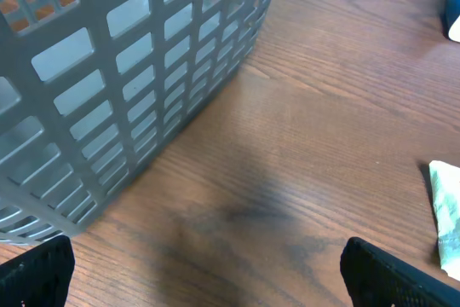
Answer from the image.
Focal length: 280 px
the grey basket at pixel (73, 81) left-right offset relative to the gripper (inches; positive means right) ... -2.3
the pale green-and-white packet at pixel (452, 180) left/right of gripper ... right
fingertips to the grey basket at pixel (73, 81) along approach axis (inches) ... 2.1
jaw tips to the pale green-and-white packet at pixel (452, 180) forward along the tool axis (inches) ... 6.7
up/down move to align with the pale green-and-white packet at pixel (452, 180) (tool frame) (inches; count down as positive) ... 3.0
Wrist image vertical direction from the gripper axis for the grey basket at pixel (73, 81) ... up
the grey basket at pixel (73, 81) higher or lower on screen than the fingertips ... higher
